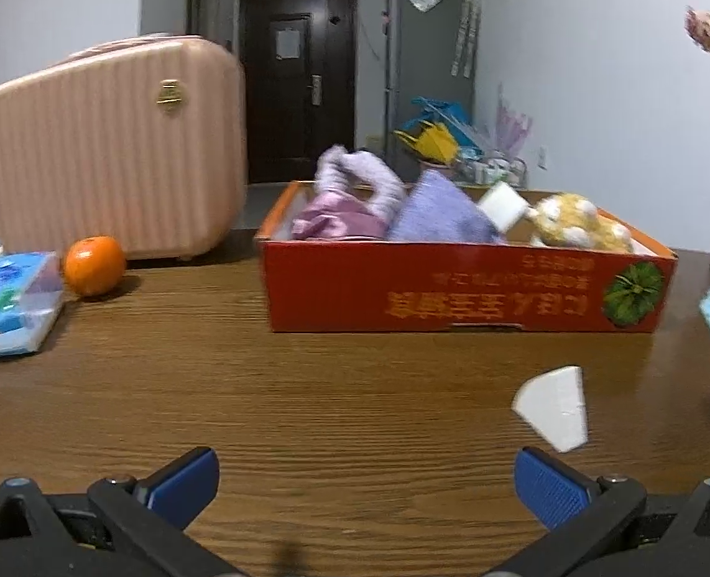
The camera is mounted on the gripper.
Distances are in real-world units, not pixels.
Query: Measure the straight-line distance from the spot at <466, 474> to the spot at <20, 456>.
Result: Straight line: 247 mm.
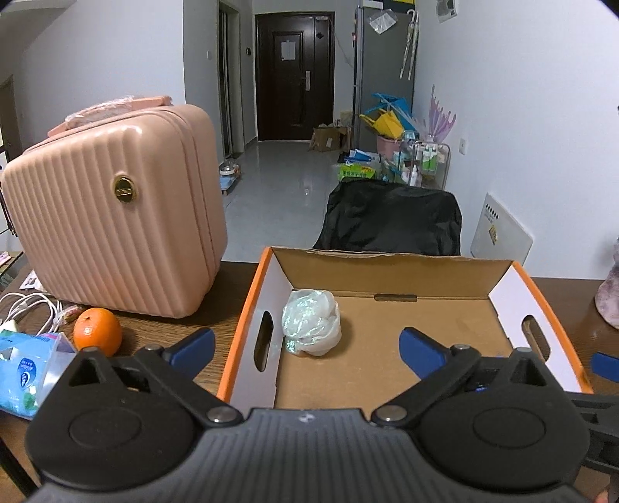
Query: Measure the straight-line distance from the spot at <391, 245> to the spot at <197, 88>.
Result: Straight line: 2300 mm.
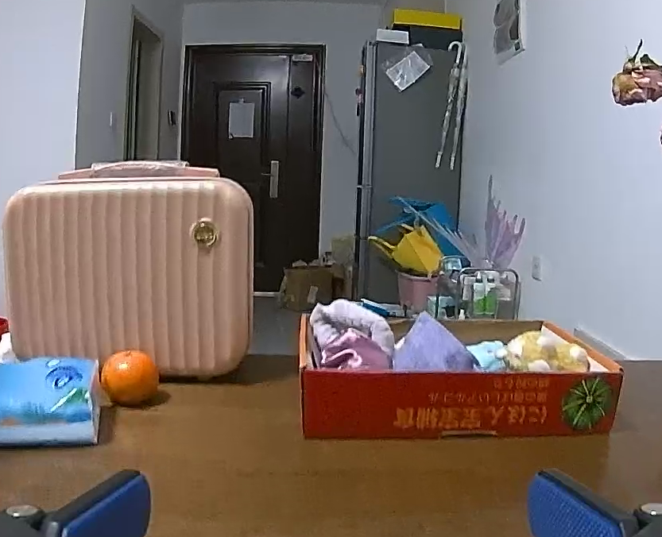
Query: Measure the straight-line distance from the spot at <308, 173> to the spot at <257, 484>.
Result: Straight line: 4612 mm.
